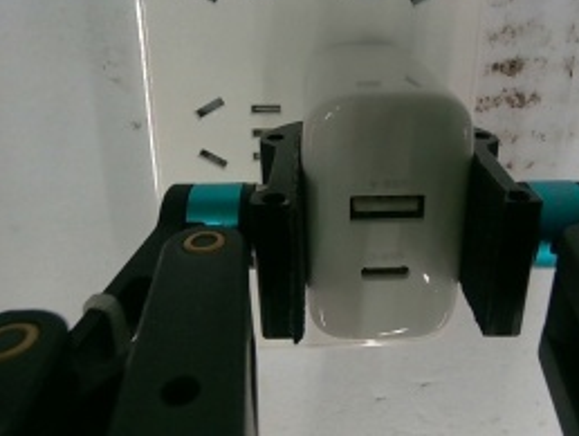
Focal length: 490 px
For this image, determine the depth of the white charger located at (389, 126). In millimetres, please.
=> I'd say 89mm.
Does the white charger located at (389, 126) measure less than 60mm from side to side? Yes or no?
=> Yes
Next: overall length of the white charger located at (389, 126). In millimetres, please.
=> About 70mm, I think.
